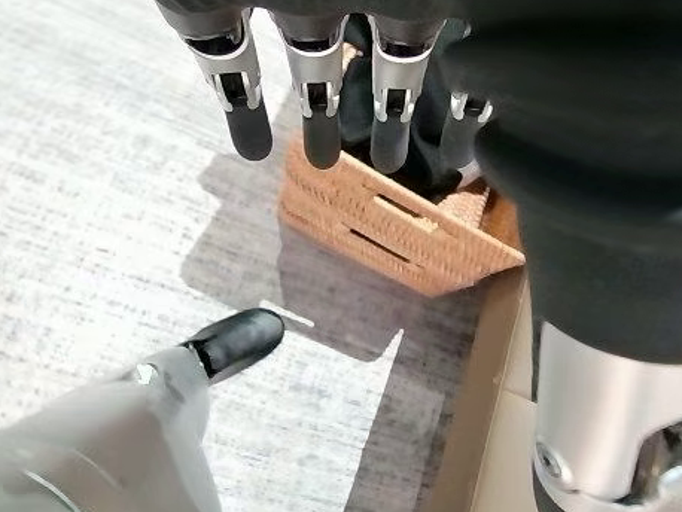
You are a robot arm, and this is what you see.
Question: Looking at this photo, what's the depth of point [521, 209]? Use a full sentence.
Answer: Point [521, 209] is at a depth of 6.3 centimetres.

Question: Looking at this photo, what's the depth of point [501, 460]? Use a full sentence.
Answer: Point [501, 460] is at a depth of 42.7 centimetres.

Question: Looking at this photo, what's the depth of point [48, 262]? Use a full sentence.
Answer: Point [48, 262] is at a depth of 56.6 centimetres.

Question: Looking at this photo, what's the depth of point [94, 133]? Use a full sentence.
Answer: Point [94, 133] is at a depth of 61.3 centimetres.

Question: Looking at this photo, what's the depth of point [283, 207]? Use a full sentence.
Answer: Point [283, 207] is at a depth of 61.1 centimetres.

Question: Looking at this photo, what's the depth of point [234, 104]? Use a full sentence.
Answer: Point [234, 104] is at a depth of 15.9 centimetres.

